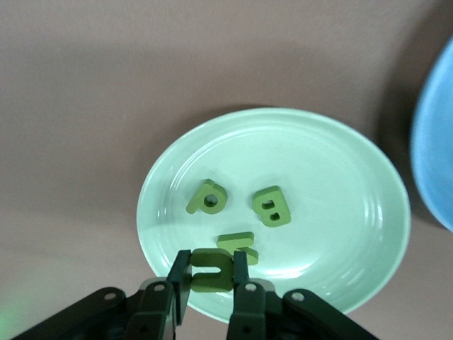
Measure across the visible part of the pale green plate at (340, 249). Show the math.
Actual span ~ 18.5 cm
Edge pixels: (147, 177), (409, 228)
Apparent span = sqrt((409 - 147)**2 + (228 - 177)**2) = 267 px
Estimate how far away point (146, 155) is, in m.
0.216
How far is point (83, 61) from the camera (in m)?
0.191
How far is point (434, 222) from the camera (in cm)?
21.4
